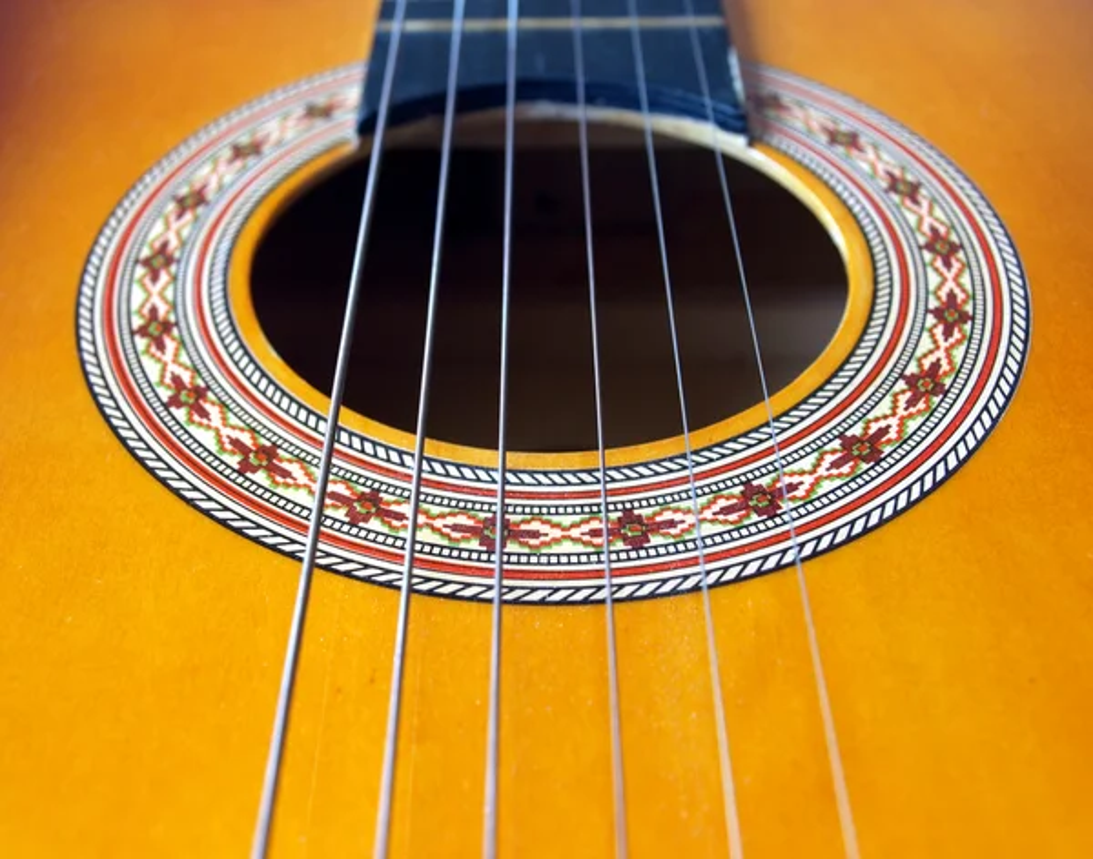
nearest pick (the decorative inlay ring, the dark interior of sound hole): decorative inlay ring
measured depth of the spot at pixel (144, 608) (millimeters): 223
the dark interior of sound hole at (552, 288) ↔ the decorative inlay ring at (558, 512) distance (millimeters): 57
